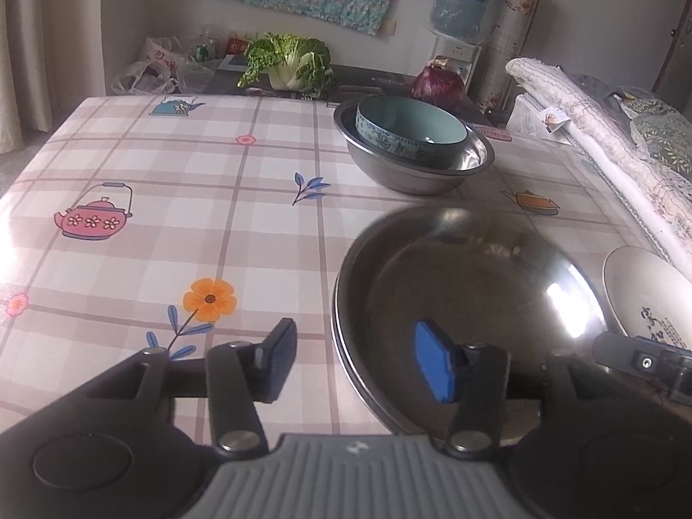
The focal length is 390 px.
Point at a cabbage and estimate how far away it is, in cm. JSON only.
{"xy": [295, 64], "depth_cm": 60.3}
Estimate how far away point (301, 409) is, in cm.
20.1
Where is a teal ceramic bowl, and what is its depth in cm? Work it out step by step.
Position in the image: (426, 130)
Edge pixels: (357, 110), (463, 147)
Apparent size = √((463 − 357)² + (147 − 110)²) = 112 px
True size ≈ 11.2 cm
Depth = focal length × true size ÷ apparent size = 390 × 11.2 ÷ 112 = 39.0 cm
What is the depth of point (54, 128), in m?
1.194
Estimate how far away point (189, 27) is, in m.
1.738
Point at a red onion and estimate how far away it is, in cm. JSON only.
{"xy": [441, 87], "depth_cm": 64.9}
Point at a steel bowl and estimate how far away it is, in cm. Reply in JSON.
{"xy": [473, 269], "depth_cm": 29.2}
